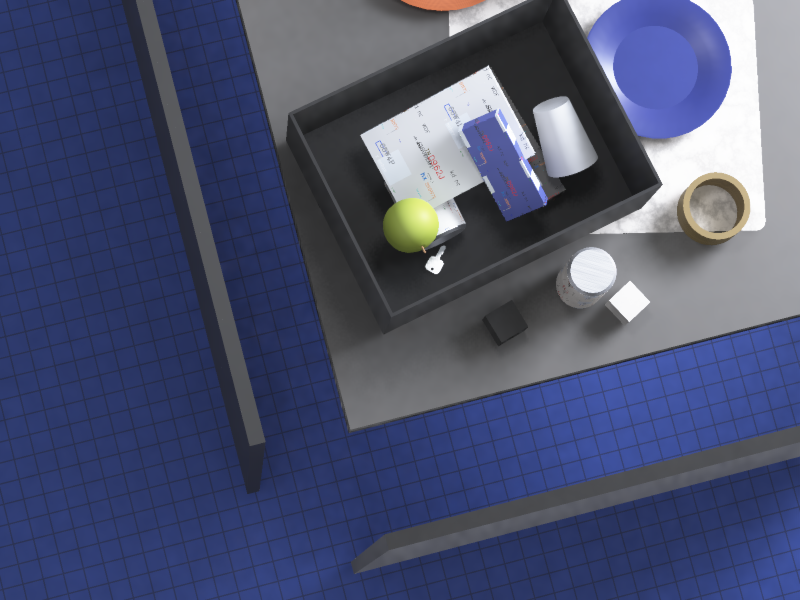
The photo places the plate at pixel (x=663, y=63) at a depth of 11.0 ft.
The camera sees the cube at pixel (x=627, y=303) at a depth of 10.7 ft.
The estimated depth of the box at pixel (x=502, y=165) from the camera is 10.4 ft.
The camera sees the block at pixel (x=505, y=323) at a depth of 10.6 ft.
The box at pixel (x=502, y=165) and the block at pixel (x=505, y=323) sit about 0.7 ft from each other.
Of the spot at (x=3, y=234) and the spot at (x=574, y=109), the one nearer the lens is the spot at (x=574, y=109).
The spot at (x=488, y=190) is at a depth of 10.8 ft.
